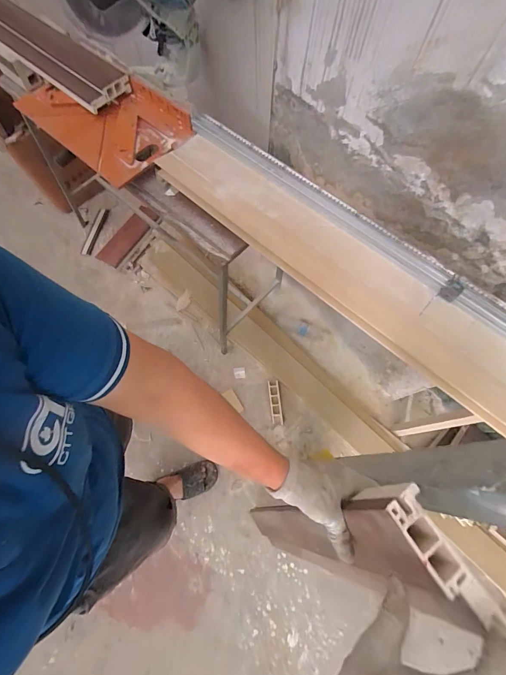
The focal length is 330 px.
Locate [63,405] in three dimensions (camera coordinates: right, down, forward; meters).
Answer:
(-0.153, 0.054, 0.263)

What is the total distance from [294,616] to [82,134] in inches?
63.15

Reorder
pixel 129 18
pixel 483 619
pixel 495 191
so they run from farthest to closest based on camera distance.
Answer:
pixel 129 18 → pixel 495 191 → pixel 483 619

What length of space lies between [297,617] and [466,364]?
104.1 cm

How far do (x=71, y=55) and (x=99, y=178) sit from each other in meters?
0.691

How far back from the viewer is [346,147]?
747 millimetres

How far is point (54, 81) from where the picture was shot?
2.936 ft

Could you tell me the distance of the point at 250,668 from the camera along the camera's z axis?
1.096 meters

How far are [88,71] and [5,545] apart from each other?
3.820 feet

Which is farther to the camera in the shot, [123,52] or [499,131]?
[123,52]

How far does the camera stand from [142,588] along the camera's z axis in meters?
1.124

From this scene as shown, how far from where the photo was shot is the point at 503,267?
64.2cm

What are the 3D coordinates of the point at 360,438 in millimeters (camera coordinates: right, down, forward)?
(408, 387, 1297)

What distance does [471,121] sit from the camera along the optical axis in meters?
0.532

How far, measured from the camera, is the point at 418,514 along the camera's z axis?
0.313 m

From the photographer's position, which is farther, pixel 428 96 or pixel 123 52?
pixel 123 52

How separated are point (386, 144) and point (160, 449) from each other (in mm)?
1232

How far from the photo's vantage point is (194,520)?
1.208m

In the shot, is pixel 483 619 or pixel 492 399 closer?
pixel 483 619

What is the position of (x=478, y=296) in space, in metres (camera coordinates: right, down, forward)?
(0.418, -0.076, 0.632)

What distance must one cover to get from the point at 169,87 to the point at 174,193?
1.114 feet

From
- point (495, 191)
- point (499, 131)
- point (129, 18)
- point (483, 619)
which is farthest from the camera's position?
point (129, 18)

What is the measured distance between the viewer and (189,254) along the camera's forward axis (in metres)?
1.465
